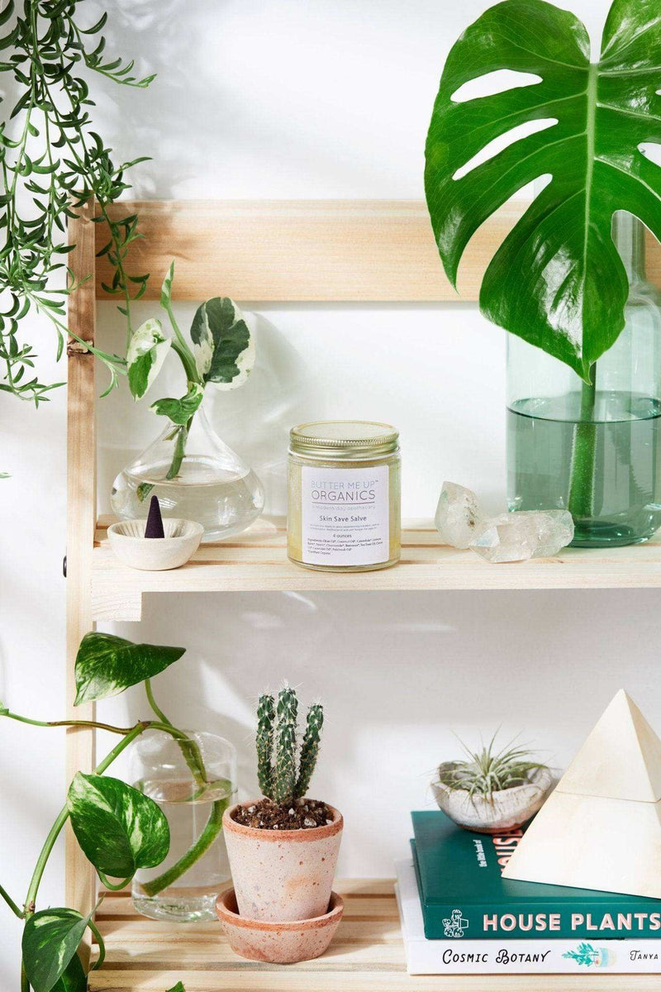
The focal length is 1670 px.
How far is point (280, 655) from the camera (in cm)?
94.0
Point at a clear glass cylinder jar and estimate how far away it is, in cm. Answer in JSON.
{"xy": [188, 822], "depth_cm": 89.7}
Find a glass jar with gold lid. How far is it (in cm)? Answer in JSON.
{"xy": [343, 496], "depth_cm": 81.7}
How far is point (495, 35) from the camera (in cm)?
77.5
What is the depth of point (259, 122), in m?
0.899
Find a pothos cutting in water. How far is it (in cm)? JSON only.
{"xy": [197, 359], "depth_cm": 88.4}
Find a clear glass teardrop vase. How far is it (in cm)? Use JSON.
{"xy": [192, 481], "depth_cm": 87.0}
